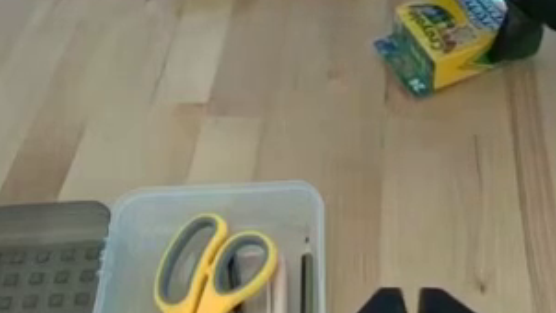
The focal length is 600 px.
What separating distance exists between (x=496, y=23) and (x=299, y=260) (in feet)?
0.781

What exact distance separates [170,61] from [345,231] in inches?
9.17

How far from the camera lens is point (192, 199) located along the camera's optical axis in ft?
1.286

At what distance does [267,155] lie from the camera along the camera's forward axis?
1.479ft

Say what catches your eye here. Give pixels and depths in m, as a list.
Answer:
- thin pencil (308, 299): 0.358 m

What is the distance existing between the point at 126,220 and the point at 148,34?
0.229 metres

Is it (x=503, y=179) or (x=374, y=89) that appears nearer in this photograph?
(x=503, y=179)

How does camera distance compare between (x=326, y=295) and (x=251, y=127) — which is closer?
(x=326, y=295)

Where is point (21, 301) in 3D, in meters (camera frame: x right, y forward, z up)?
(-0.162, 0.393, -0.093)

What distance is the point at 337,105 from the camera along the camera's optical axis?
472mm

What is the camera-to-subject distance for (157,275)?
374mm

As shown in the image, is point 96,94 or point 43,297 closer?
point 43,297

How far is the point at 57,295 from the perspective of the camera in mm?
393

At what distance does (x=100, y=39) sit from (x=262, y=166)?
22.2cm

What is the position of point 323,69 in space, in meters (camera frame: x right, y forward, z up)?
(0.039, 0.502, 0.071)

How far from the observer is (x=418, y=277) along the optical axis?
36.8 cm

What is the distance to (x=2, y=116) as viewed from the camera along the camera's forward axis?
0.524 metres

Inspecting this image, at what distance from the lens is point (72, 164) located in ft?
1.561
